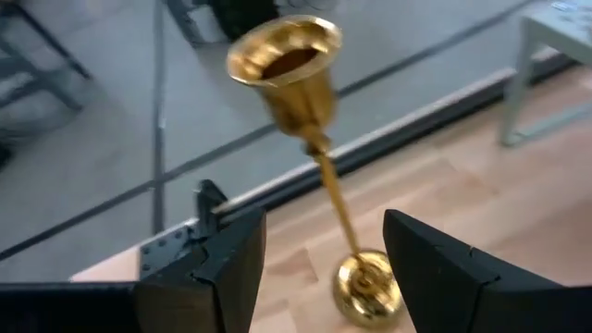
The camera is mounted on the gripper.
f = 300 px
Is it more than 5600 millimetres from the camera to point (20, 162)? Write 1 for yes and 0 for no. 0
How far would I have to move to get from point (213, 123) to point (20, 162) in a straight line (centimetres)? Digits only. 170.6
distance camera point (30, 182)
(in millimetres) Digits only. 2107
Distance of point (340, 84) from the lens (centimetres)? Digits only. 173.8
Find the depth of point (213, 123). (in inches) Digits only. 74.3
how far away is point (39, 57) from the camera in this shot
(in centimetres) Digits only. 272.1
